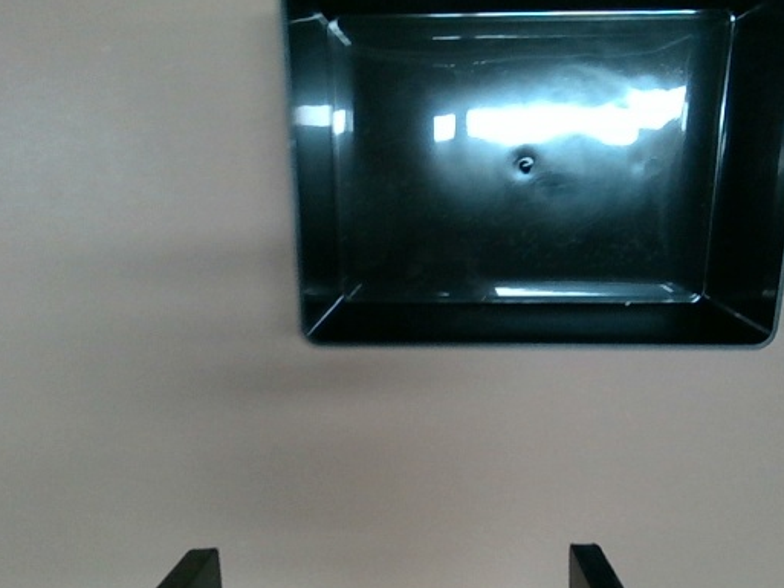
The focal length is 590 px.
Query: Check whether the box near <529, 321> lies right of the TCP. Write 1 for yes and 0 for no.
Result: 1
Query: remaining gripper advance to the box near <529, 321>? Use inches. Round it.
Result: About 12 inches, forward only.
